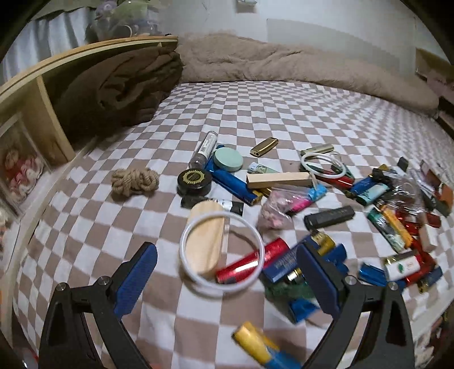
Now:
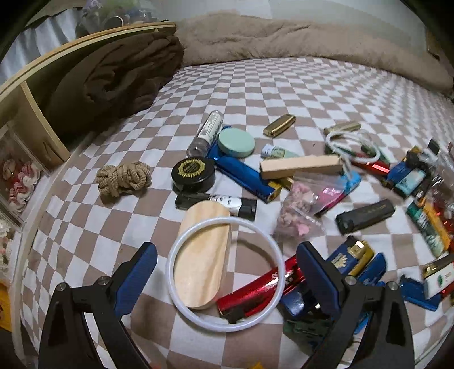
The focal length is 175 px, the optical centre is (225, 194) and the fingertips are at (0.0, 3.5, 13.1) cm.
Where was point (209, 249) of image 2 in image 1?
[210, 233]
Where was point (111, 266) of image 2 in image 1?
[123, 252]
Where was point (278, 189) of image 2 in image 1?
[259, 196]
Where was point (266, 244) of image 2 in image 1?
[250, 234]
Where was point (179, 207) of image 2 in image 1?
[183, 206]
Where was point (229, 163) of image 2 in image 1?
[222, 175]
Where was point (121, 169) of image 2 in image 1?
[134, 173]
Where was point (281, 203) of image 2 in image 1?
[261, 206]
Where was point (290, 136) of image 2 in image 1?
[272, 156]
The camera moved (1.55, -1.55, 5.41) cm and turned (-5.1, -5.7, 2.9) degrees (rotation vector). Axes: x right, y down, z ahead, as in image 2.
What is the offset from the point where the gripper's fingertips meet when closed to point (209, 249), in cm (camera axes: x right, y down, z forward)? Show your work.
In image 1: (210, 233)
Lens distortion: small
Corrected for the turn = (210, 233) rotated by (5.1, 5.7, -2.9) degrees = (229, 217)
Disparity in y = 217 - 249 = -32 px
Pixels from centre = 217 - 194 = 23 px
Depth = (focal length * move down - pixels from centre * move ahead) / disparity = (175 * (-1.55) - 23 * 5.41) / (-32) = (-271.25 - 124.43) / (-32) = -395.68 / (-32) = 12.4 cm
Right of the camera = (x - centre x) * depth / focal length = (209 - 225) * 12.4 / 175 = -1.1 cm
Down from the camera = (y - centre y) * depth / focal length = (249 - 194) * 12.4 / 175 = 3.9 cm
From the fingertips = (right, down, depth) - fingertips = (-1.1, 3.9, 12.4) - (0.0, 3.5, 13.1) = (-1.1, 0.4, -0.7) cm
Between the fingers? yes
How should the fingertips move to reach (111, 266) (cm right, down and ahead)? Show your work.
In image 1: (123, 252)
Lens distortion: too large to triangulate
Depth by eye: about 13.6 cm
Right of the camera: about -11.3 cm
Down from the camera: about 7.1 cm
From the fingertips = (right, down, depth) - fingertips = (-11.3, 7.1, 13.6) - (0.0, 3.5, 13.1) = (-11.3, 3.6, 0.5) cm
Between the fingers? no
